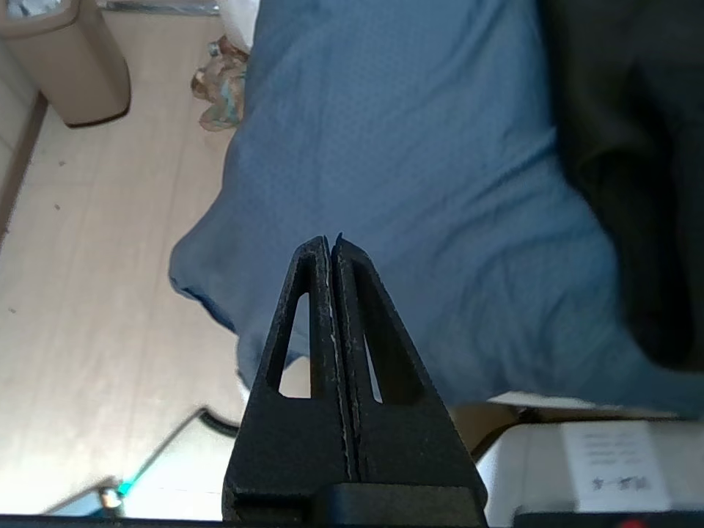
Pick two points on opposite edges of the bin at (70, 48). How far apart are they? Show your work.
Real size ≈ 23.0 cm
Opposite edges: (26, 72), (109, 29)
Apparent size = √((109 - 26)² + (72 - 29)²) = 93 px
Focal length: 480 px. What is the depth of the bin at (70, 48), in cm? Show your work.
Distance = focal length × real size / apparent size = 480 × 23.0 / 93 = 118.7 cm
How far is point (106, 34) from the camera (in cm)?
121.3
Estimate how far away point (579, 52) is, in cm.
32.8
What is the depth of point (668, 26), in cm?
34.3
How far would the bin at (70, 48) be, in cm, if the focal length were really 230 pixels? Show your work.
Distance = focal length × real size / apparent size = 230 × 23.0 / 93 = 56.9 cm
